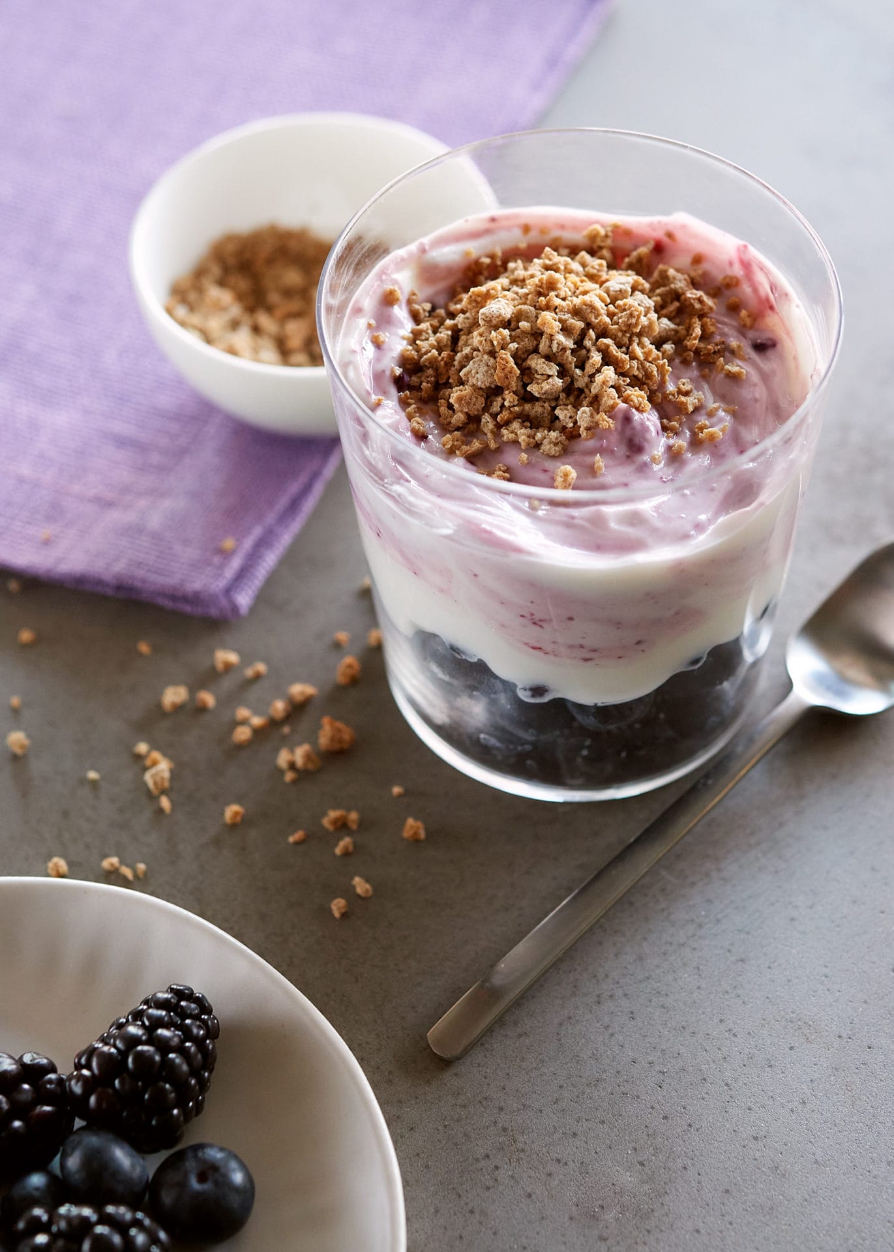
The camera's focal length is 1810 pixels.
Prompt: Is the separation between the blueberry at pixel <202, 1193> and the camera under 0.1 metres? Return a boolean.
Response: false

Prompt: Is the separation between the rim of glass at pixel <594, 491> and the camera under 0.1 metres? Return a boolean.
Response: false

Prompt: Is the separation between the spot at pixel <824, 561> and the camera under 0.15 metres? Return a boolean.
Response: false

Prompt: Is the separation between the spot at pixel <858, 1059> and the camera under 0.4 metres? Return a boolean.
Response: true

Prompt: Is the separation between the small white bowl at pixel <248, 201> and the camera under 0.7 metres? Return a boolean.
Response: true

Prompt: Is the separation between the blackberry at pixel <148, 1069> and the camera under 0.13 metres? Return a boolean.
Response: false

